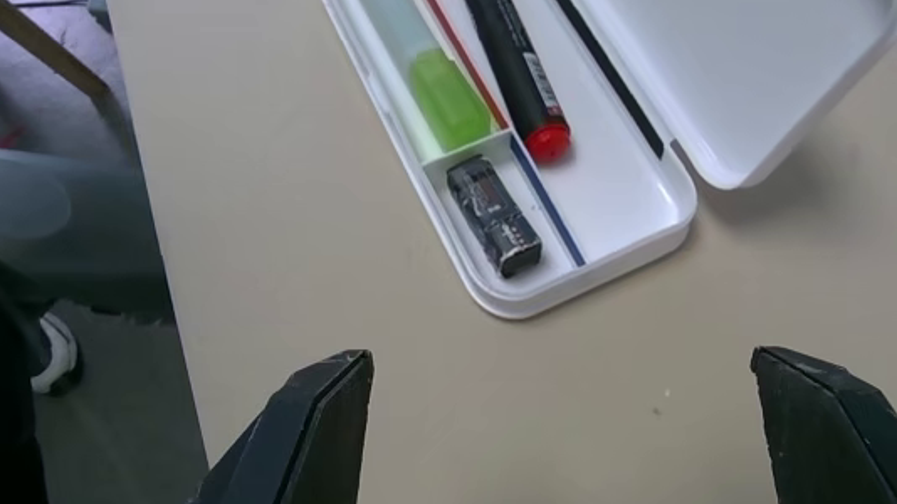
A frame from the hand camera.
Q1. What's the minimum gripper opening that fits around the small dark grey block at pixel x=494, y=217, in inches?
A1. 0.7

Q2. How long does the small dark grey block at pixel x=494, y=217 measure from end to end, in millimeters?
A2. 46

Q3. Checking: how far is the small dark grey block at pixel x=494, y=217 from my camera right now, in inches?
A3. 9.2

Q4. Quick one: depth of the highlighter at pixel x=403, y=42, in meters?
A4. 0.261

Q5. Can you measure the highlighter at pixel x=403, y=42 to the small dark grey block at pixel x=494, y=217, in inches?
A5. 3.4

